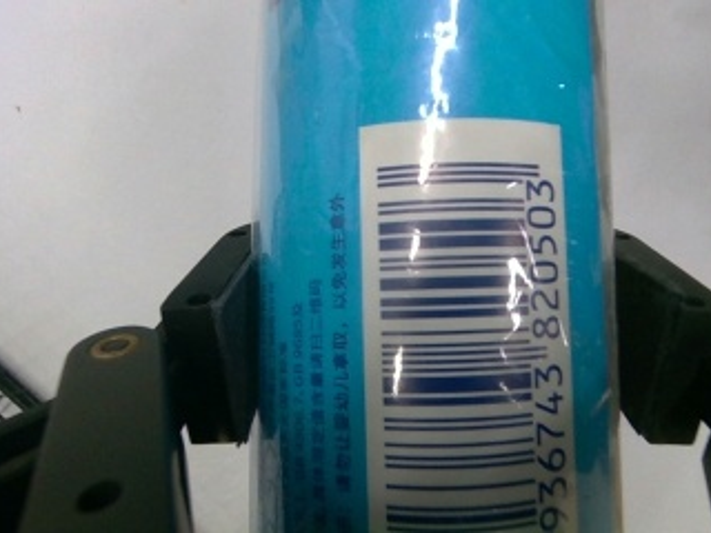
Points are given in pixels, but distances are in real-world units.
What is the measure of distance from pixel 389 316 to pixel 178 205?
18.3 cm

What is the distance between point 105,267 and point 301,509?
0.612 ft

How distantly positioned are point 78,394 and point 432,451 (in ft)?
0.154

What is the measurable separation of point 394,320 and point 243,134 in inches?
7.26

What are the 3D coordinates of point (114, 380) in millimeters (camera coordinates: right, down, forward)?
(-33, 16, 68)

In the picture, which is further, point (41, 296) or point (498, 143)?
point (41, 296)

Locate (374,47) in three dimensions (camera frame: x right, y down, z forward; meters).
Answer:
(0.003, -0.031, 0.069)

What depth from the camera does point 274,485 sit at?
76mm

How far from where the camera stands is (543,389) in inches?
2.54

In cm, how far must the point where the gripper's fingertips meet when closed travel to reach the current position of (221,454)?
15.5

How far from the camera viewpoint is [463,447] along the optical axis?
2.46 inches

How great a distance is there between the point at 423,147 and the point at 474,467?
1.72 inches

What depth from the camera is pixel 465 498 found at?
0.204 ft

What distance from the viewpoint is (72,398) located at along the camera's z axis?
6.5 centimetres

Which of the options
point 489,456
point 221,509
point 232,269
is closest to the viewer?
point 489,456

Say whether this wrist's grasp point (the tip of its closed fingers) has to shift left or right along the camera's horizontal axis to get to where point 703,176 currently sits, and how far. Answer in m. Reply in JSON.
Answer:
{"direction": "right", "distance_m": 0.152}

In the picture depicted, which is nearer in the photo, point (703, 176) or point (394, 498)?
point (394, 498)

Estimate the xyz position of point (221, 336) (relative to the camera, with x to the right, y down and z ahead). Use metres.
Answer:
(-0.021, 0.011, 0.077)

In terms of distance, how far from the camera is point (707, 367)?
72mm

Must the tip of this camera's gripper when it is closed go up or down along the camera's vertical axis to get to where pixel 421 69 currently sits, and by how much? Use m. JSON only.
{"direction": "up", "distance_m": 0.023}

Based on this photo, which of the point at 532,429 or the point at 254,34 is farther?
the point at 254,34

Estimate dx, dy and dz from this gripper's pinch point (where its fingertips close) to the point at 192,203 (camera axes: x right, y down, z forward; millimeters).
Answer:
(-87, -24, 118)

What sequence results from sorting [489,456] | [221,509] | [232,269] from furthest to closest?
[221,509], [232,269], [489,456]

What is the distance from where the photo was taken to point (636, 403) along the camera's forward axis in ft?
0.270

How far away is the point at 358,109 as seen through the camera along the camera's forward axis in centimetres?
6.9

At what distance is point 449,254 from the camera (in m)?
0.065
